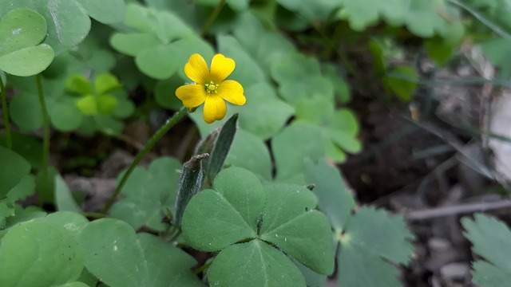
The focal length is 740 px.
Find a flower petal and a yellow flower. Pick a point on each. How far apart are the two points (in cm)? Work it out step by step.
Flower petal: at (192, 95), depth ≈ 12.3 cm
Yellow flower: at (211, 86), depth ≈ 12.6 cm
Difference in the image plane ≈ 0.3 cm
Depth difference = 12.6 - 12.3 = 0.3 cm
Straight-line distance = √(difference in the image plane² + depth difference²) = √(0.3² + 0.3²) = 0.4 cm
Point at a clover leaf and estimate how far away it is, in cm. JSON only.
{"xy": [158, 41], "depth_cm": 16.7}
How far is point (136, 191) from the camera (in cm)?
15.5
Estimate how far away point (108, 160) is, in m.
0.197
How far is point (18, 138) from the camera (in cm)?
16.0
